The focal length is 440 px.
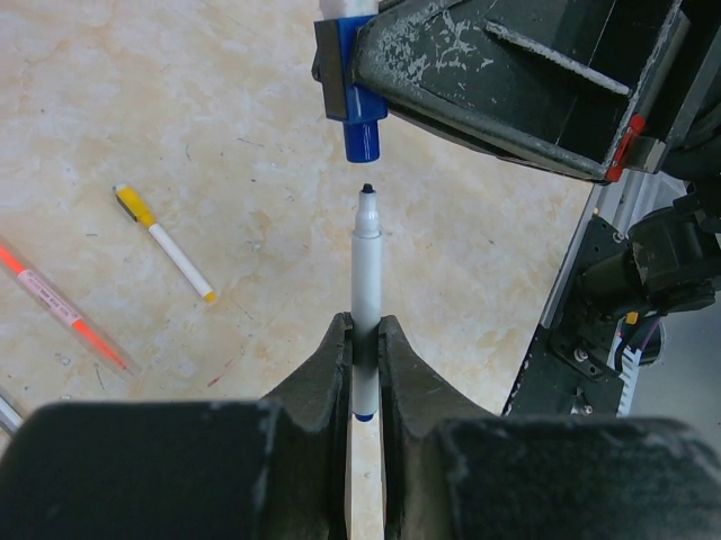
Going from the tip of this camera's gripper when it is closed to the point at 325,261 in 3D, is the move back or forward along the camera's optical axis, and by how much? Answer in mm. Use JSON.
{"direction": "forward", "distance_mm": 236}

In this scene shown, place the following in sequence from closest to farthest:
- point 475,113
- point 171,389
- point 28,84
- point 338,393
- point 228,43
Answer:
point 338,393, point 475,113, point 171,389, point 28,84, point 228,43

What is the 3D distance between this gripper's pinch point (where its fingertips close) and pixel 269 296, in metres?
0.222

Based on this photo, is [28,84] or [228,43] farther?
[228,43]

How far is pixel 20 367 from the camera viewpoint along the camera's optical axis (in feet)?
0.917

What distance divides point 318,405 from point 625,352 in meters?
0.504

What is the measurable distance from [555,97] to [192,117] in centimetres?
34.3

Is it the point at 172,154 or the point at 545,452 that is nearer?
the point at 545,452

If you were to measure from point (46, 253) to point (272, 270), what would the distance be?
0.521 feet

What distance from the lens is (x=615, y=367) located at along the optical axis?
462mm

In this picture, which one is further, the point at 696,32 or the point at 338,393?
the point at 696,32

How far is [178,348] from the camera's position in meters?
0.319

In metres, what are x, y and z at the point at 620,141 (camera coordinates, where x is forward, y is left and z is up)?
(0.122, -0.071, 0.036)

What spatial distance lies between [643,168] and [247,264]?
0.962 feet

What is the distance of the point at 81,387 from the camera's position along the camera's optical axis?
0.288 metres

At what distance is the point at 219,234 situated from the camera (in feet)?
1.174

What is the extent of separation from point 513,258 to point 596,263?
9.0 centimetres

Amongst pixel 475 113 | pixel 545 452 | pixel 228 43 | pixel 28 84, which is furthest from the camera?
pixel 228 43

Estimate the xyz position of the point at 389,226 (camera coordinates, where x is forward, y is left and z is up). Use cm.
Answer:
(42.3, -2.2, 4.2)

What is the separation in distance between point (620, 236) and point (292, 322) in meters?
0.406

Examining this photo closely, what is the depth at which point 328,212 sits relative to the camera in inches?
15.87

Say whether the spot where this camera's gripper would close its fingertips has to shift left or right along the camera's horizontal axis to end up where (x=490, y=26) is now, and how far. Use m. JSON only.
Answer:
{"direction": "right", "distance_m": 0.029}

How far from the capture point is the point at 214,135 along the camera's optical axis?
1.266 feet

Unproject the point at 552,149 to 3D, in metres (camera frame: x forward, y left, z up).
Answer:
(0.117, -0.050, 0.033)

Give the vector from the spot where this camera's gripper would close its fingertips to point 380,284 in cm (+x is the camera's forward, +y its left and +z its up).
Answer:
(-1.9, -0.3, 1.5)

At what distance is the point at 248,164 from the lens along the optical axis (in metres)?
0.389

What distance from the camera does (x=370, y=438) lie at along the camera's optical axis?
11.4cm
